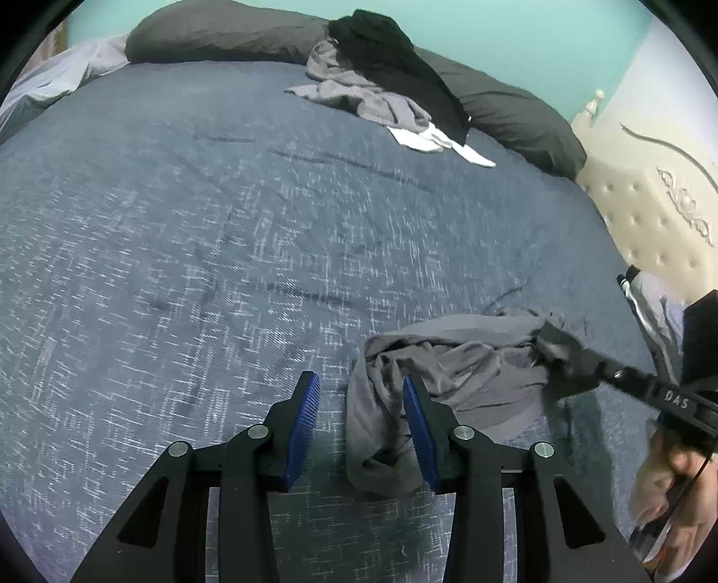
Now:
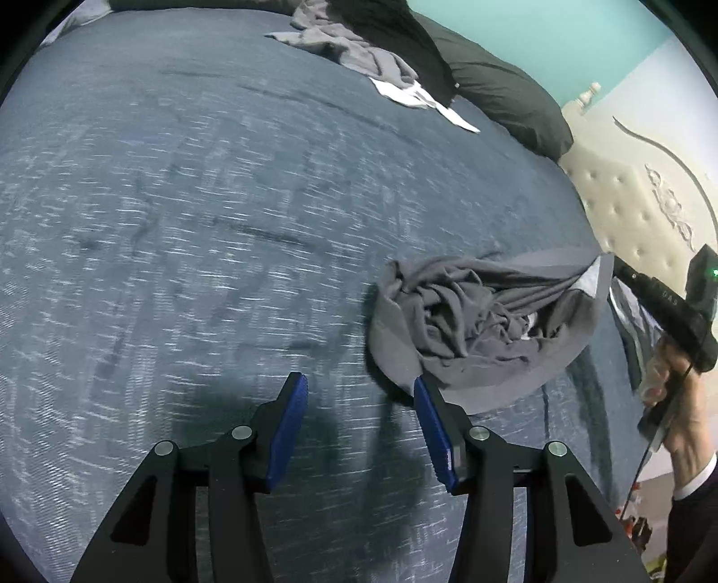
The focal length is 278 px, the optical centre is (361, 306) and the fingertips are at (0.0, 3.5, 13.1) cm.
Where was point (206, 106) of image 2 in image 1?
[244, 176]
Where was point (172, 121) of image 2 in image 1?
[216, 191]
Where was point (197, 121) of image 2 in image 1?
[239, 191]
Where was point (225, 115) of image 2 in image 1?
[263, 184]
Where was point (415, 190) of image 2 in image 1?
[438, 240]
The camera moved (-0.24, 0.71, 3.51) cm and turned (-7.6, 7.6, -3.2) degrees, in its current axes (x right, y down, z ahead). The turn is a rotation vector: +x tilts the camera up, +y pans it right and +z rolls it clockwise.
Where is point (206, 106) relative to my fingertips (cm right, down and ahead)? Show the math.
Match in image 1: (244, 176)
Lens distortion: too large to triangulate
Depth by eye ~ 16.4 cm
Right of the camera ~ -13.4 cm
Down from the camera ~ -17.2 cm
Offset = (right, down, depth) - fingertips = (-13.4, -17.2, 16.4) - (0.0, 3.5, 13.1) = (-13.4, -20.7, 3.3) cm
Between the fingers? no
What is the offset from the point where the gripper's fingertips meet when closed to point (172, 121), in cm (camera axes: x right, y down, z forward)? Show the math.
Match in image 1: (216, 191)
Lens distortion: too large to triangulate
Depth by eye ~ 14.1 cm
Right of the camera ~ -14.7 cm
Down from the camera ~ -14.4 cm
Offset = (right, down, depth) - fingertips = (-14.7, -14.4, 14.1) - (0.0, 3.5, 13.1) = (-14.7, -17.9, 1.0) cm
Between the fingers? no
